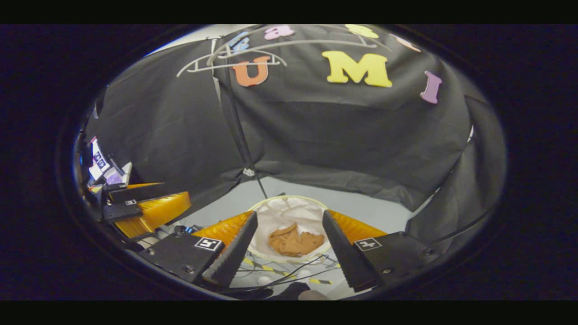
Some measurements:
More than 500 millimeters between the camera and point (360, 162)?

Yes

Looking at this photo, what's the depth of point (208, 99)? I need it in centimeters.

In camera coordinates, point (208, 99) has a depth of 62.6 centimeters.

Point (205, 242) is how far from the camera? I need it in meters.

From where the picture was taken, point (205, 242) is about 0.069 meters away.

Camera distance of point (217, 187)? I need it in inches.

Looking through the camera, point (217, 187) is about 49.3 inches away.

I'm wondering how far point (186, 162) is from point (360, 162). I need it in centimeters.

The estimated distance from point (186, 162) to point (360, 162) is 143.3 centimeters.

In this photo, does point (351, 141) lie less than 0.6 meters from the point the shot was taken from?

No

